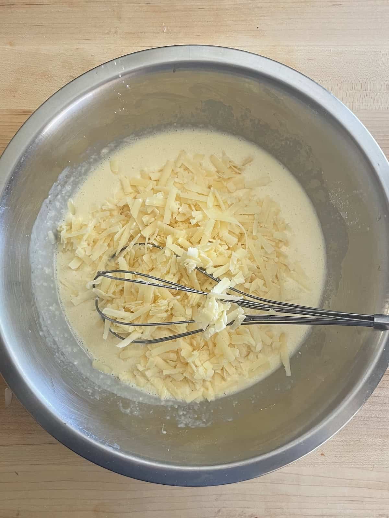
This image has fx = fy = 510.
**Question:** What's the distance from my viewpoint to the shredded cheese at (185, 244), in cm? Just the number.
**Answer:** 33.9

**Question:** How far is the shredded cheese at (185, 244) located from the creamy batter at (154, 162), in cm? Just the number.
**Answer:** 7.3

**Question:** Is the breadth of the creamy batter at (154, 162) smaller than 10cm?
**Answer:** no

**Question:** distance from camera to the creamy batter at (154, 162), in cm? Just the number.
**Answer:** 37.1

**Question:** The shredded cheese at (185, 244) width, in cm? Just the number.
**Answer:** 16.0

